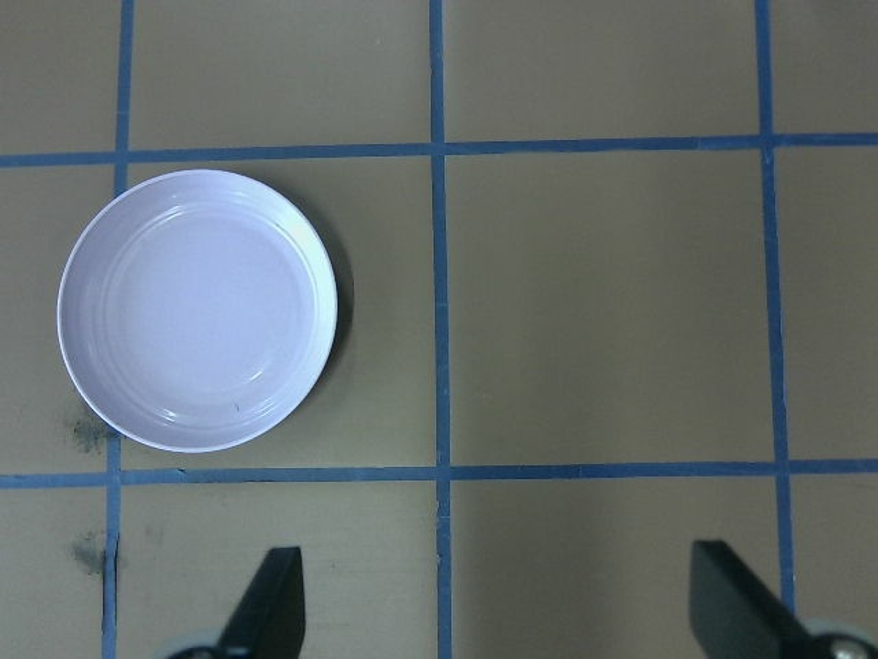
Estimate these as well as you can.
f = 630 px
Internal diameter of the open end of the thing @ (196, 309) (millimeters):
187 mm
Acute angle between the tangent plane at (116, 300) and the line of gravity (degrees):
76 degrees
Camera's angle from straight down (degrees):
5 degrees
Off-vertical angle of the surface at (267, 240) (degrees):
78 degrees
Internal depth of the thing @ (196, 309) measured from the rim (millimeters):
21 mm
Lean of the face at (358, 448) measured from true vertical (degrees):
90 degrees
